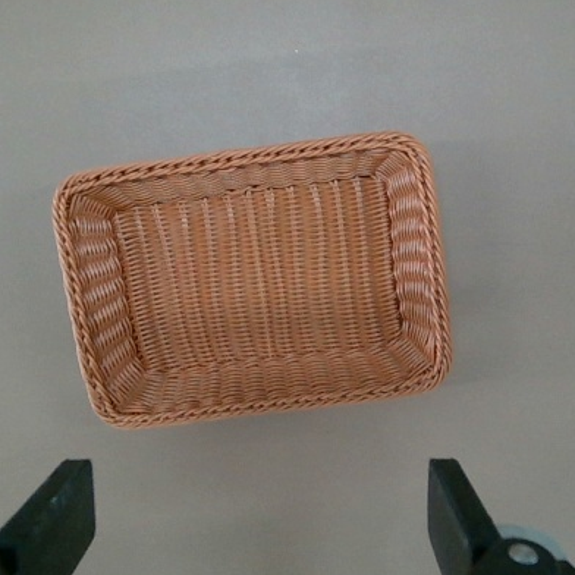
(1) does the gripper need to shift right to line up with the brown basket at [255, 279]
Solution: no
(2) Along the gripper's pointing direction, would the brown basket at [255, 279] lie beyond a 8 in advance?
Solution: yes
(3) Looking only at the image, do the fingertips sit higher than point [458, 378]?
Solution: no
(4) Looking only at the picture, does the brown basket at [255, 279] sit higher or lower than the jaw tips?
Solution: higher
